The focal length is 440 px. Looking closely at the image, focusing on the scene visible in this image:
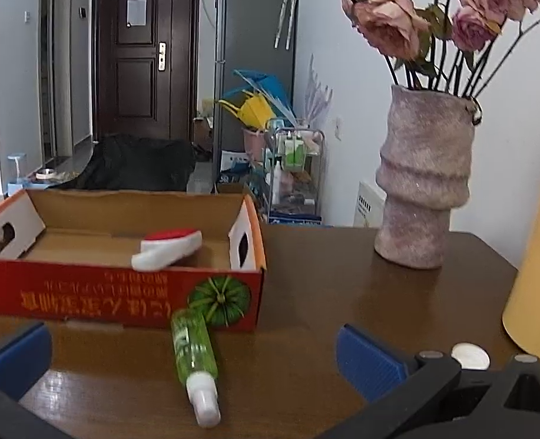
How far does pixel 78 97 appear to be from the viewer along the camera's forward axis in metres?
4.044

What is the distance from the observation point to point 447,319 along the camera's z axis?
0.473 meters

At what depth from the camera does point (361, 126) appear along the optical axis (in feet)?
5.305

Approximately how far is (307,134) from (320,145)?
0.092 metres

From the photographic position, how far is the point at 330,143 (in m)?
2.040

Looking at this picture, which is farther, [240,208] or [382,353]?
[240,208]

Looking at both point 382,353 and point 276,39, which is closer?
point 382,353

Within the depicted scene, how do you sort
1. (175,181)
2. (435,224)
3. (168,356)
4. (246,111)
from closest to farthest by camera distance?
1. (168,356)
2. (435,224)
3. (175,181)
4. (246,111)

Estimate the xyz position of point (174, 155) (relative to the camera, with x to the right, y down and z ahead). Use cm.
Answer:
(-38.5, -26.3, 174.7)

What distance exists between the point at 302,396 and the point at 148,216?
1.154 feet

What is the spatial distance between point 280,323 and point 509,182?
1.845 ft

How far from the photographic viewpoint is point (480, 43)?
0.421 metres

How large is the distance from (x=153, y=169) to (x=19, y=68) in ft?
5.983

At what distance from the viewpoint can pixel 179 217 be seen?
598 mm

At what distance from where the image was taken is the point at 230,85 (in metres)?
2.915

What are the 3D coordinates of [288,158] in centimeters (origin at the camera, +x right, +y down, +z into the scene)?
(9.0, -28.0, 202.9)

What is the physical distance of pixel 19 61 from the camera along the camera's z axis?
2634mm

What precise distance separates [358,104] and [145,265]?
58.00 inches

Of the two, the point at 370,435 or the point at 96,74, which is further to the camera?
the point at 96,74

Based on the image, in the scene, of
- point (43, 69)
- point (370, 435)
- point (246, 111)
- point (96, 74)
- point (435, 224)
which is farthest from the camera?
point (96, 74)

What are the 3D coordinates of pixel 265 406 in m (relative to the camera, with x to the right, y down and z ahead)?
(0.000, 0.148, 0.328)

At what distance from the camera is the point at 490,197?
0.802 meters

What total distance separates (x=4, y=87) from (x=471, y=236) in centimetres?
287.8
